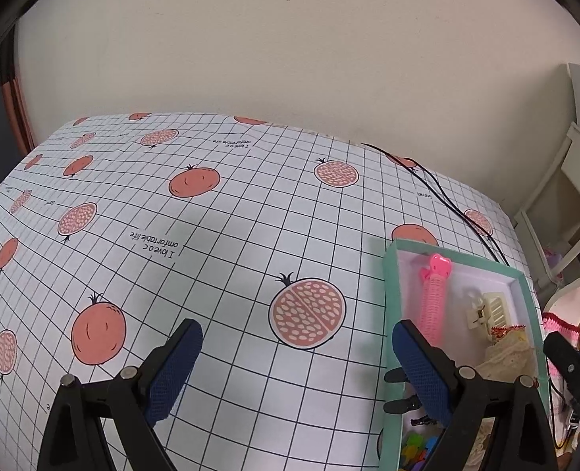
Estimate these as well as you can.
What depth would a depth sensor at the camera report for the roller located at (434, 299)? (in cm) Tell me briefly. Somewhere near 19.0 cm.
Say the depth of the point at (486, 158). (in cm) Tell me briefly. The camera is 37.3 cm from the point at (486, 158).
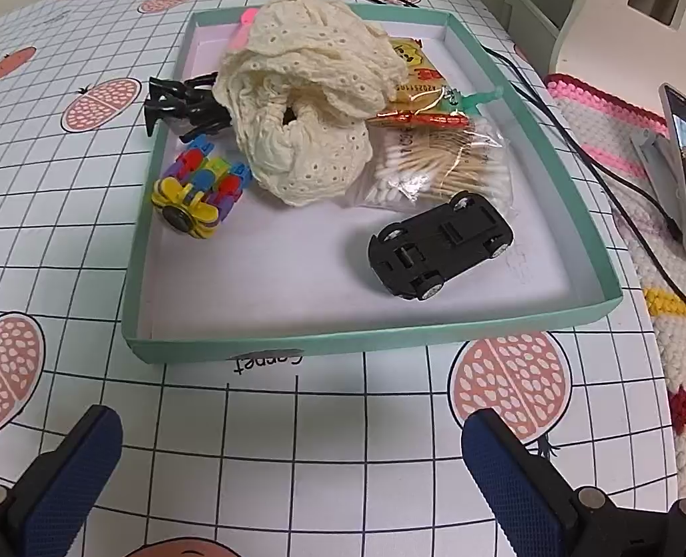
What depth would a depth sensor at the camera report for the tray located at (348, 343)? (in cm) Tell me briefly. Somewhere near 15.7 cm.
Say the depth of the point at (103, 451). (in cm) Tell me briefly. The camera is 8.3 cm from the point at (103, 451).
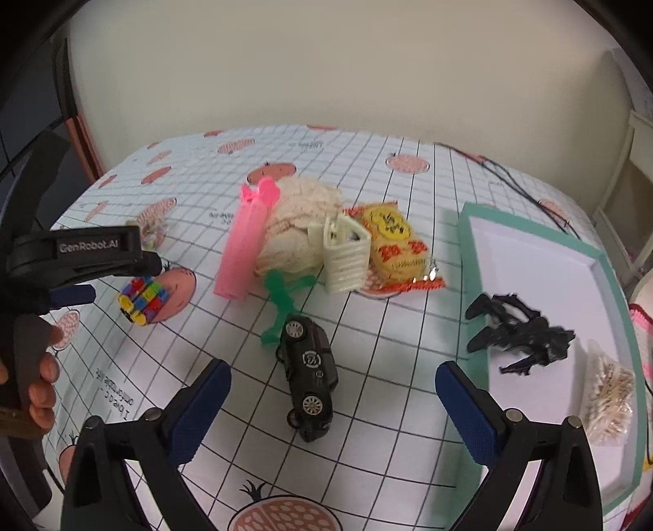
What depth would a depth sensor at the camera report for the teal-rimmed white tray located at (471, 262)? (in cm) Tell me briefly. Somewhere near 17.7 cm.
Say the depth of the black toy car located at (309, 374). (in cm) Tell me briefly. The camera is 12.3 cm from the black toy car located at (309, 374).
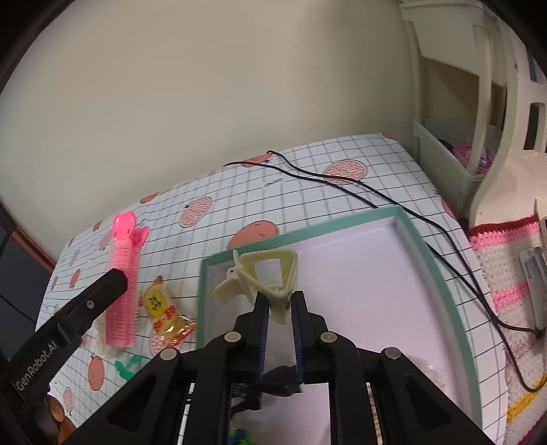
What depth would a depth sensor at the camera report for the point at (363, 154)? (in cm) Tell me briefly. Somewhere near 31.4 cm.
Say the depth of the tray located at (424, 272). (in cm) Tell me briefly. The camera is 16.6 cm from the tray located at (424, 272).
